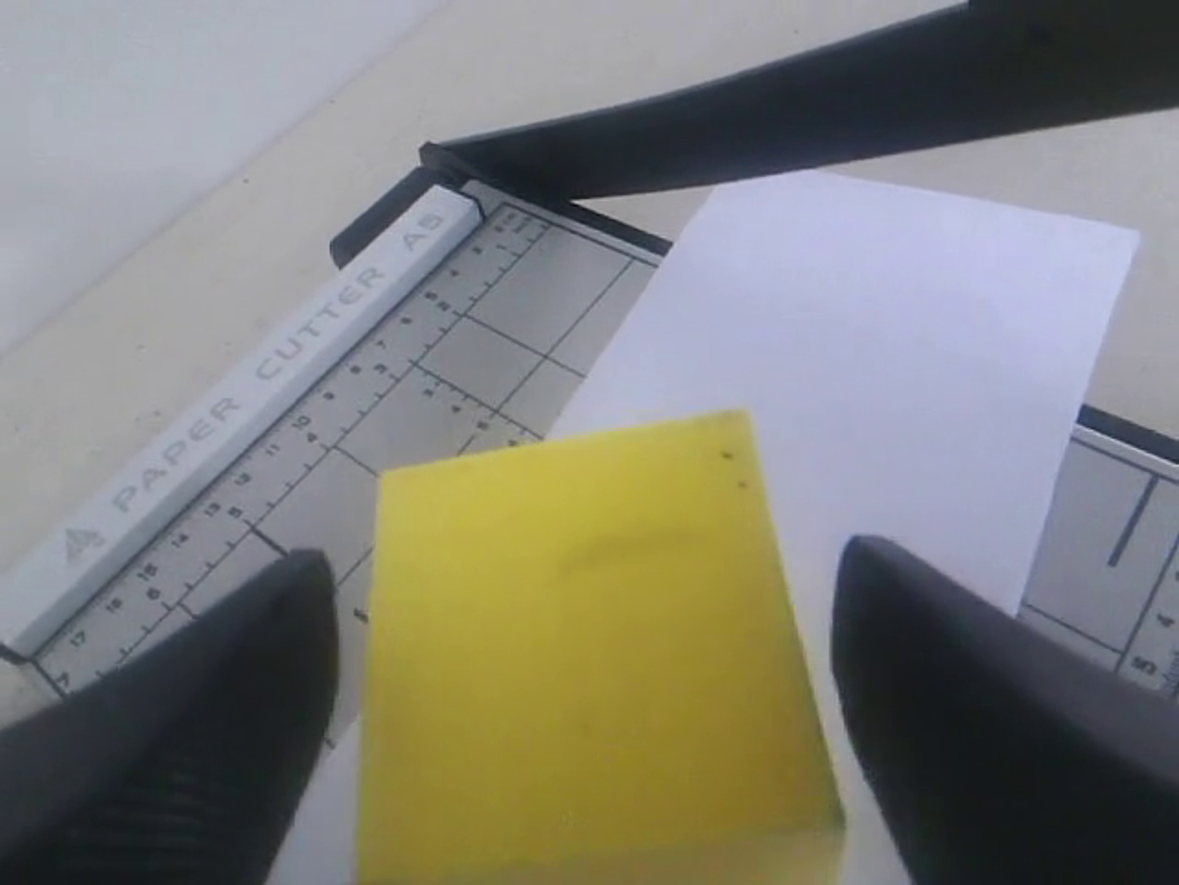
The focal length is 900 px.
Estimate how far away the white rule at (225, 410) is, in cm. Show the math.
Real span ≈ 1.8 cm
Opposite edges: (209, 393), (254, 440)
Span in pixels = √((254 − 209)² + (440 − 393)²) = 65 px
Distance from the camera = focal length × real span ÷ span in pixels = 900 × 1.8 ÷ 65 = 24.9 cm
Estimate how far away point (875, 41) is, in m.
0.172
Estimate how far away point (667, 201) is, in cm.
30.6
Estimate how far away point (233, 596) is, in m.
0.096
